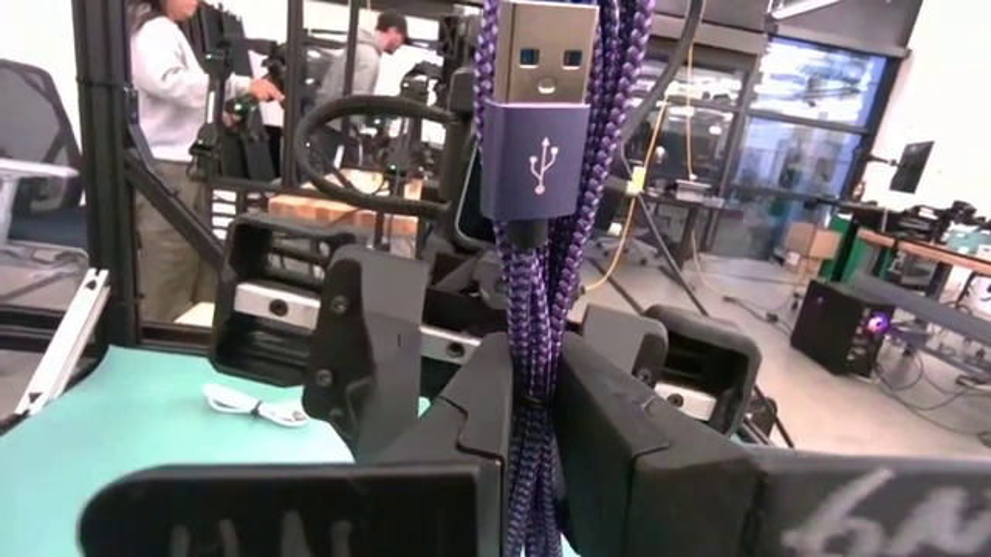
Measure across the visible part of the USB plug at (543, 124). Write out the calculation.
Physical span ≈ 1.5 cm
Edge pixels: (485, 120), (586, 128)
Apparent span = sqrt((586 - 485)^2 + (128 - 120)^2) = 101 px
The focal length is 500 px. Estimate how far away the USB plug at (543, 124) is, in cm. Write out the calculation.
Distance from the camera = focal length * physical span / apparent span = 500 * 1.5 / 101 = 7.4 cm
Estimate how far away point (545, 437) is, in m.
0.094
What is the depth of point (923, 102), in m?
4.350
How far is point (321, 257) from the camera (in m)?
0.177
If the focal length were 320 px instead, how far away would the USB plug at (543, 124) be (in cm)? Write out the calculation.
Distance from the camera = focal length * physical span / apparent span = 320 * 1.5 / 101 = 4.8 cm
